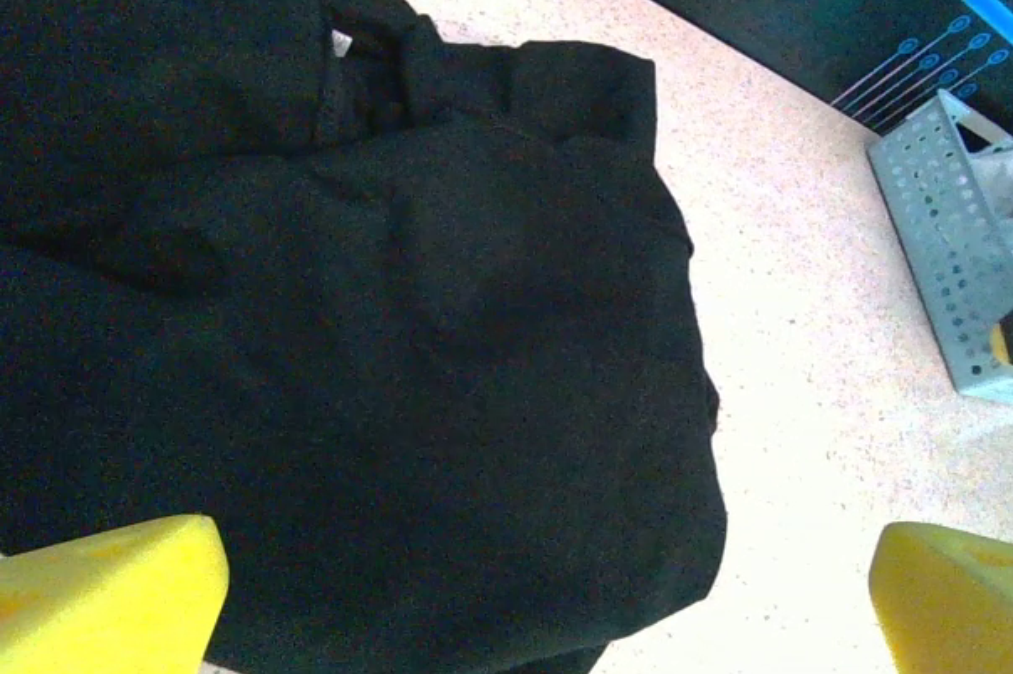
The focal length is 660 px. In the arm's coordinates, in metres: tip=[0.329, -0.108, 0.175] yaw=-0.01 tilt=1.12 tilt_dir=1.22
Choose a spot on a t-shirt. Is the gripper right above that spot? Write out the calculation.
T-shirt: at (371, 349)
Where the gripper would land: (328, 614)
Offset right in the image ≈ -0.003 m
Offset up in the image ≈ 0.069 m
Image right, in the arm's axes = (cos(yaw), sin(yaw)) = (cos(-0.01), sin(-0.01)) = (1.000, -0.010)
Image up, in the arm's axes = (-sin(yaw), cos(yaw)) = (0.010, 1.000)
Move = offset right × image right + offset up × image up = -0.003 × (1.000, -0.010) + 0.069 × (0.010, 1.000) = (-0.002, 0.069) m
Target = tip + move = (0.329, -0.108) + (-0.002, 0.069) = (0.327, -0.039) m
Length of the move = √((-0.002)² + 0.069²) = 0.069 m
Lined up (within 0.02 m)? 0.069 ≥ 0.02, so no
